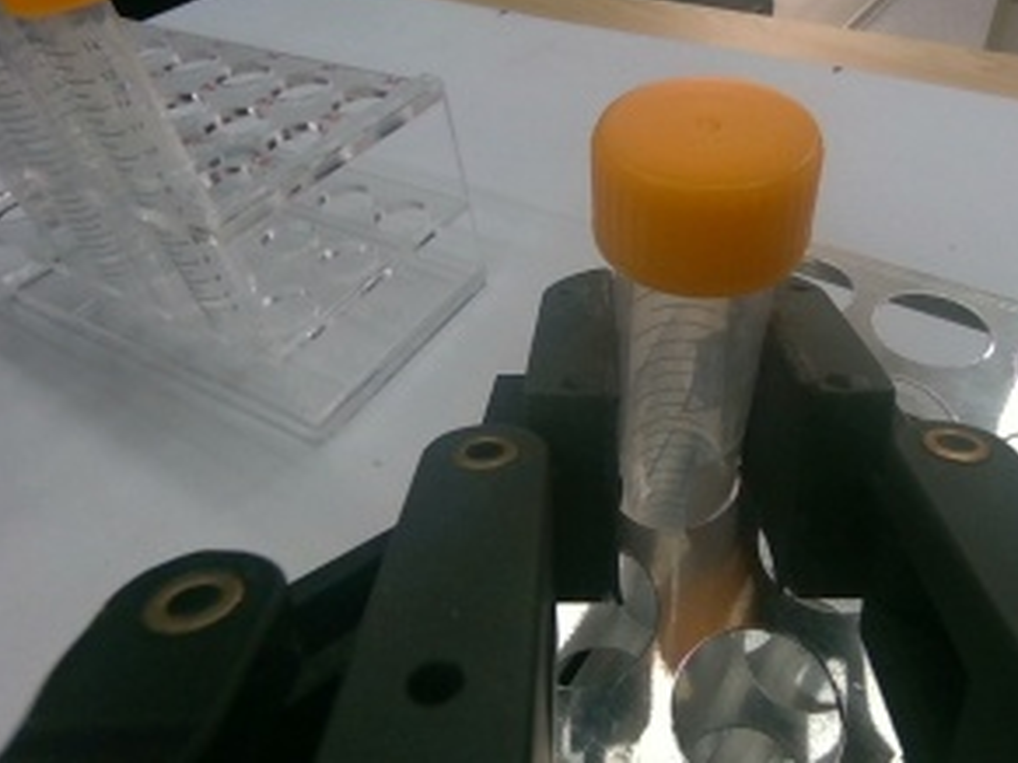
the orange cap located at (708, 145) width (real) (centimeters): 1.7
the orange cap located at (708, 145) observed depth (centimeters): 5.8
